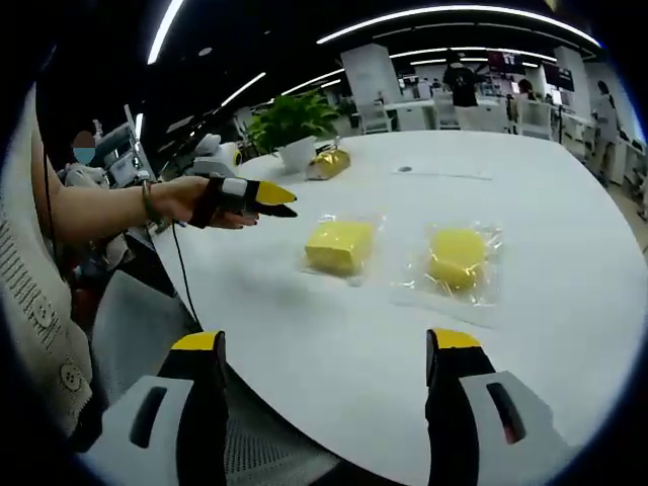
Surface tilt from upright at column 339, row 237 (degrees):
89°
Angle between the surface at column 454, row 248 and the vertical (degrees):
80°
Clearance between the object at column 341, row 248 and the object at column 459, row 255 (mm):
90 mm
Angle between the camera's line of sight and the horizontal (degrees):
34°
